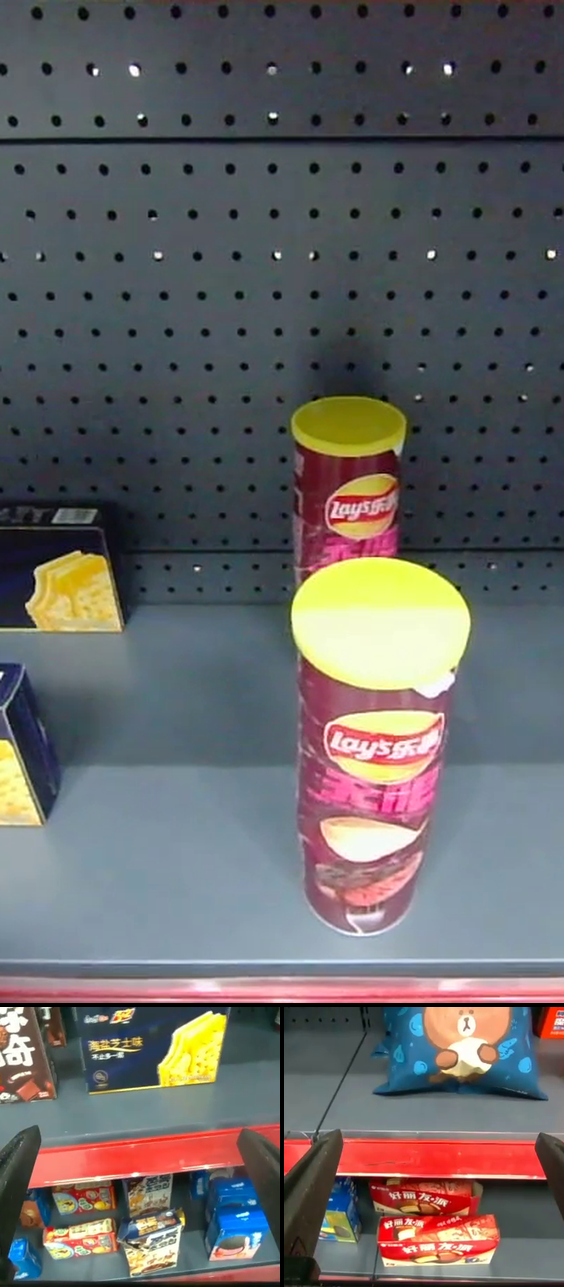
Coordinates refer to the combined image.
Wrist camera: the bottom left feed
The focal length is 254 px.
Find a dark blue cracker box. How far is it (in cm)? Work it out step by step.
Pixel: (150, 1050)
Opposite edges: (82, 1050), (221, 1050)
Size in pixels = 221 - 82 = 139 px
True size ~ 15.2 cm
Depth = focal length * true size / size in pixels = 254 * 15.2 / 139 = 27.8 cm
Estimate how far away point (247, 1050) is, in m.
0.363
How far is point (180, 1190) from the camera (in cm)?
63.7
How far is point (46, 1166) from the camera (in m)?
0.242
